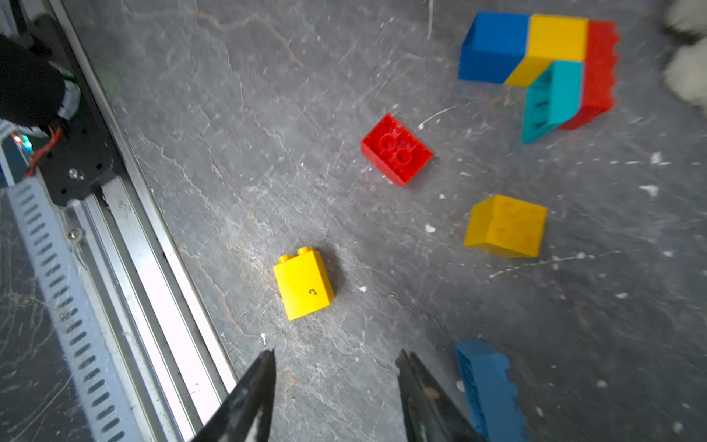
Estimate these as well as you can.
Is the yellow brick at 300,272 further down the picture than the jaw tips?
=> No.
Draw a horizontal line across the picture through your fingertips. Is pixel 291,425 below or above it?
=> Below.
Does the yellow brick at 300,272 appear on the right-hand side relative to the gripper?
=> No.
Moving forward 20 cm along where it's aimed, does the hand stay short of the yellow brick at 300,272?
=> No.
